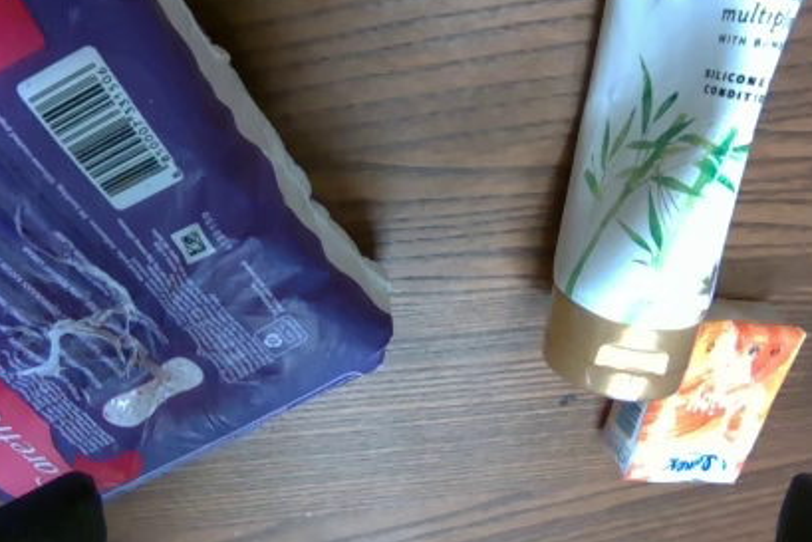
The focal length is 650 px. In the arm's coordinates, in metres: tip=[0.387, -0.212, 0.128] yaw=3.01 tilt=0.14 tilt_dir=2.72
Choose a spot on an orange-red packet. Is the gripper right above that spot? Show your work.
Orange-red packet: at (683, 437)
Spot straight below the gripper: (370, 190)
Offset right in the image ≈ 0.115 m
Offset up in the image ≈ -0.095 m
Image right, in the arm's axes = (cos(yaw), sin(yaw)) = (cos(3.01), sin(3.01)) = (-0.991, 0.131)
Image up, in the arm's axes = (-sin(yaw), cos(yaw)) = (-0.131, -0.991)
Move = offset right * image right + offset up * image up = 0.115 * (-0.991, 0.131) + (-0.095) * (-0.131, -0.991) = (-0.102, 0.109) m
New position = tip + move = (0.387, -0.212) + (-0.102, 0.109) = (0.285, -0.103) m
Length of the move = sqrt((-0.102)^2 + 0.109^2) = 0.149 m
Lined up (within 0.02 m)? 0.149 >= 0.02, so no
